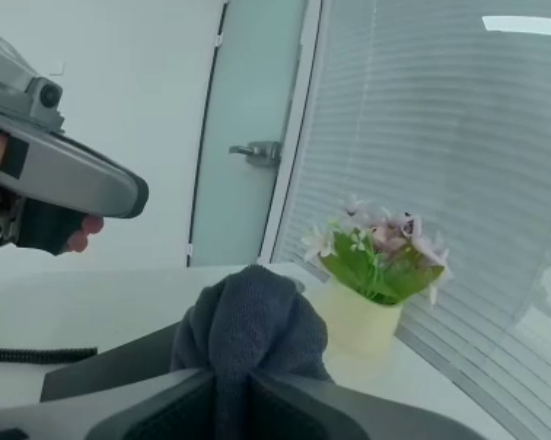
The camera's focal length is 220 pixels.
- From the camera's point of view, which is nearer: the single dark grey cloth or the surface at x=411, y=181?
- the single dark grey cloth
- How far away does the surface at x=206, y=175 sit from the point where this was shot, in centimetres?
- approx. 124.0 cm
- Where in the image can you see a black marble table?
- no black marble table in this image
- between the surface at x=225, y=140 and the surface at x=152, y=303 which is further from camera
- the surface at x=225, y=140
